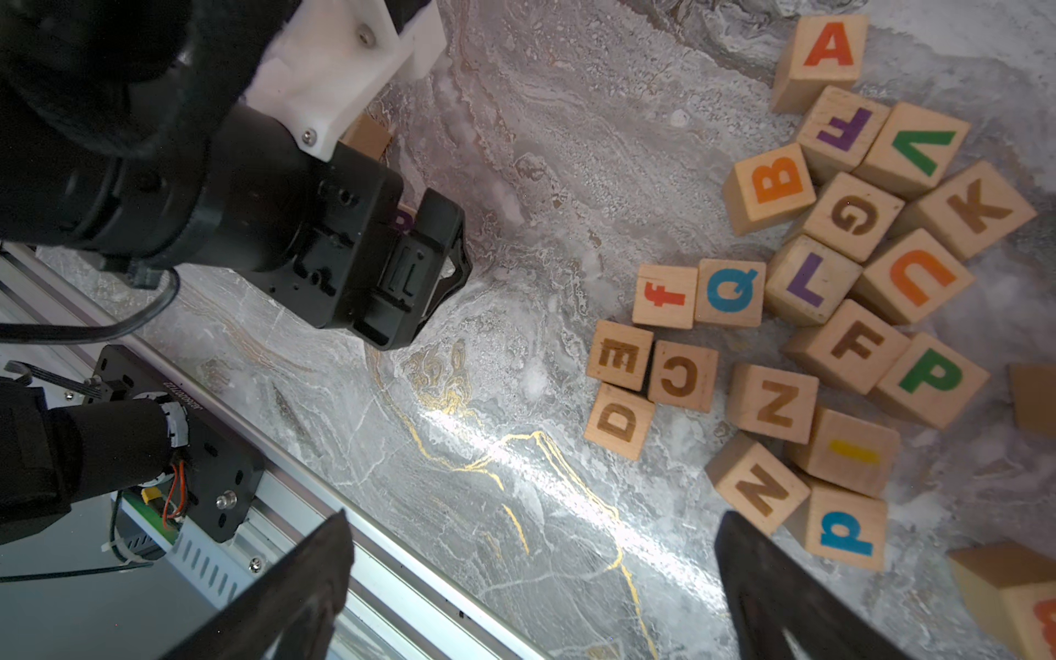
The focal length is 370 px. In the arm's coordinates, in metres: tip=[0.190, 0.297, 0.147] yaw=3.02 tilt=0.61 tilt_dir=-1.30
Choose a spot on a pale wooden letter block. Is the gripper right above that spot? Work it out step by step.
Pale wooden letter block: pixel (753, 479)
Spot straight below the gripper: (588, 435)
Error right in the picture ~ 0.082 m
Error up in the picture ~ -0.010 m
Picture right, in the arm's axes = (cos(yaw), sin(yaw)) = (cos(3.02), sin(3.02)) = (-0.993, 0.121)
Picture up, in the arm's axes = (-sin(yaw), cos(yaw)) = (-0.121, -0.993)
Move = error right * picture right + error up * picture up = 0.082 * (-0.993, 0.121) + (-0.010) * (-0.121, -0.993) = (-0.080, 0.020) m
Goal = tip + move = (0.190, 0.297) + (-0.080, 0.020) = (0.110, 0.317) m
Distance to move = sqrt((-0.080)**2 + 0.020**2) = 0.082 m
Lined up (within 0.02 m)? 0.082 >= 0.02, so no
